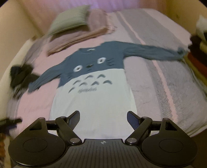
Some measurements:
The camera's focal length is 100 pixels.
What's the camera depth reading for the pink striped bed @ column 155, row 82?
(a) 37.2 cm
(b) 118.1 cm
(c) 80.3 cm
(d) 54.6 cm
(a) 37.2 cm
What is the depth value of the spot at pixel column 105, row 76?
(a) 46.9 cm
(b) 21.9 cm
(a) 46.9 cm
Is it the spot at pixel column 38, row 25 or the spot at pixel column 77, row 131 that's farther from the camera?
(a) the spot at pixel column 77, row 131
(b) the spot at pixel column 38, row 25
(b) the spot at pixel column 38, row 25
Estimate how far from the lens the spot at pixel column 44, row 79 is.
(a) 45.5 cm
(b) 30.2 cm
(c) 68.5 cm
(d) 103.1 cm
(c) 68.5 cm
